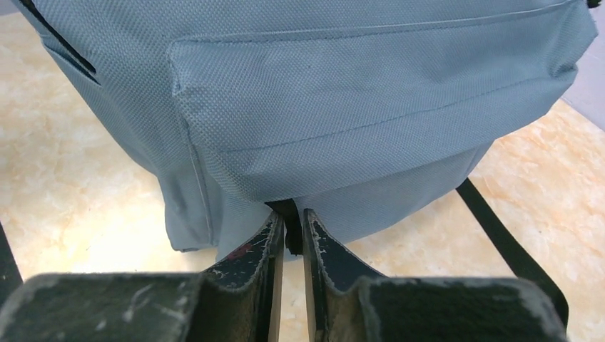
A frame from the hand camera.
From this vantage point, how far off is the bag at column 321, row 107? (Unit: centimetres) Leave out the unit. -> 12.3
Of the surface at column 266, row 27 and the black strap at column 508, row 246, which is a longer way from the camera? -> black strap at column 508, row 246
So which is further, the surface at column 42, row 327 or the surface at column 563, row 21? -> surface at column 563, row 21
The surface at column 53, row 157 and the surface at column 192, row 99: which is further from the camera? -> surface at column 53, row 157
I'm checking: the surface at column 185, row 172 further than 20 centimeters from the camera? Yes or no? -> no
depth of the surface at column 499, row 261
(Unit: centimetres) Leave out the unit. -> 33.3
